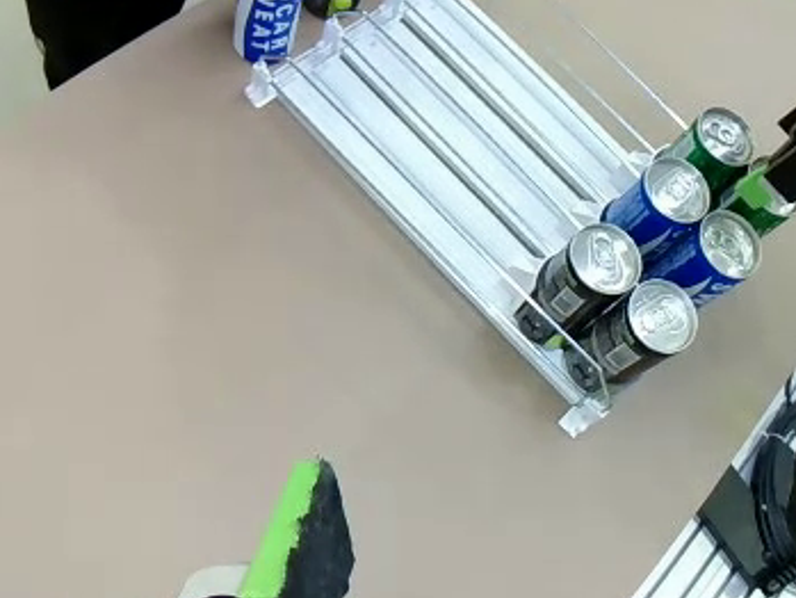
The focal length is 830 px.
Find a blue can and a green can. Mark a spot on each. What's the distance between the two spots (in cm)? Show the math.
Blue can: at (667, 201), depth ≈ 55.8 cm
Green can: at (717, 144), depth ≈ 59.4 cm
Difference across the image ≈ 6.3 cm
Depth difference = 59.4 − 55.8 = 3.6 cm
Straight-line distance = √(difference across the image² + depth difference²) = √(6.3² + 3.6²) = 7.3 cm
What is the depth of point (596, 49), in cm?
79.2
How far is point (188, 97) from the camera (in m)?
0.63
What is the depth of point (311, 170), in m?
0.64
